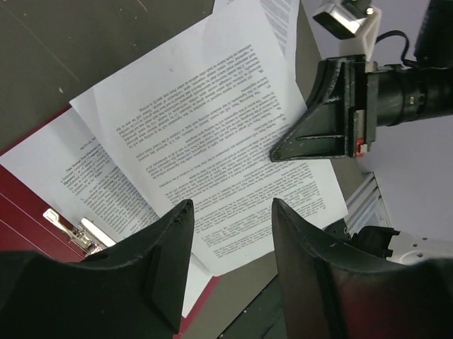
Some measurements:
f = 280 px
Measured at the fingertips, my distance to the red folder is 26.0 cm.
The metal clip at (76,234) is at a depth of 31.1 cm.
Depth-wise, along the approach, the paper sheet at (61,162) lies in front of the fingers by 12.5 cm.
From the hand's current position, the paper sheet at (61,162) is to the left.
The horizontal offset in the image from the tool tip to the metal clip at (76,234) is 17.6 cm to the left.
